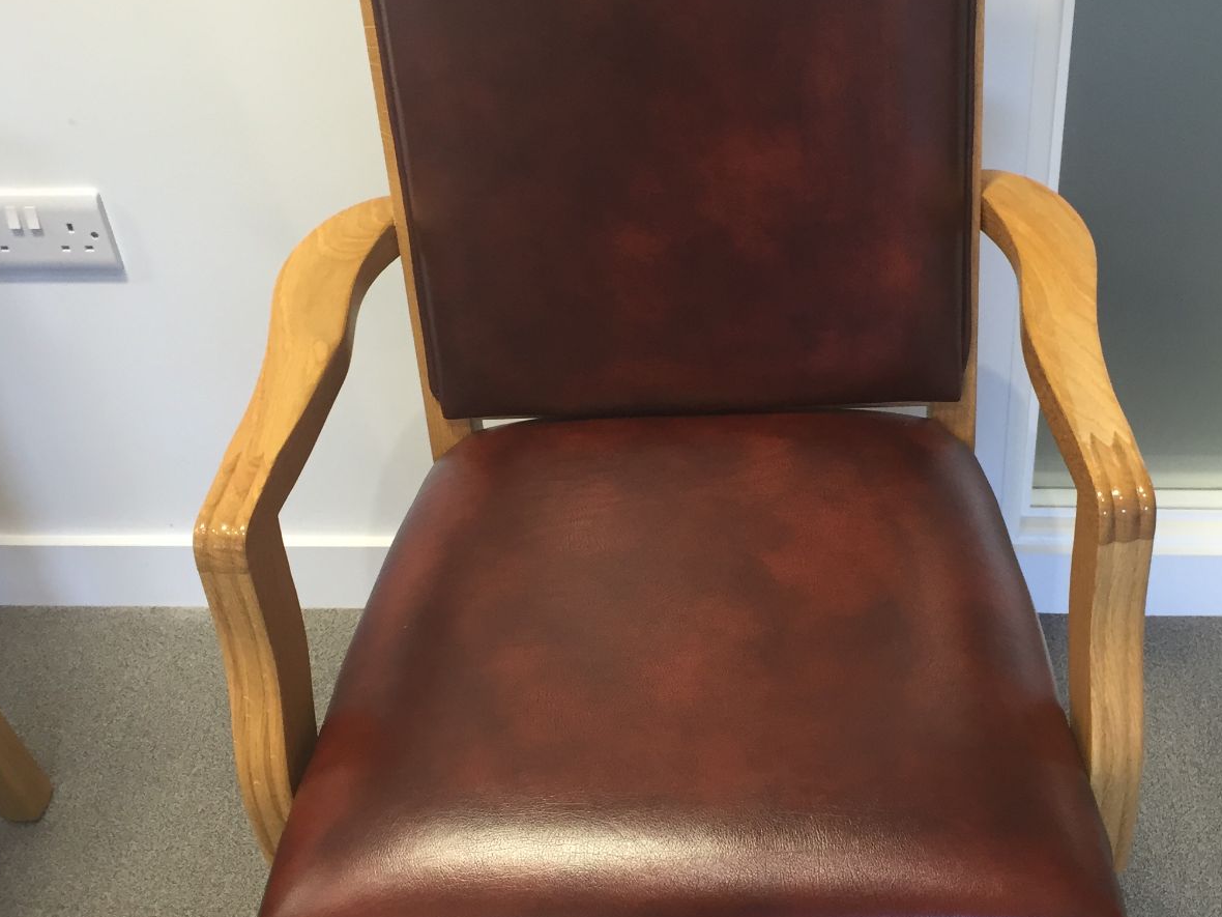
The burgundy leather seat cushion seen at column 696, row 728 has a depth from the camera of 1.161 m.
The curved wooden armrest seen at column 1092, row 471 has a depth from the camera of 1.114 m.
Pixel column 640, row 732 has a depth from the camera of 1.160 m.
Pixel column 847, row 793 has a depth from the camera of 1.119 m.
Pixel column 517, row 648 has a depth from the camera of 1.225 m.
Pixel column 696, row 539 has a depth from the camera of 1.303 m.
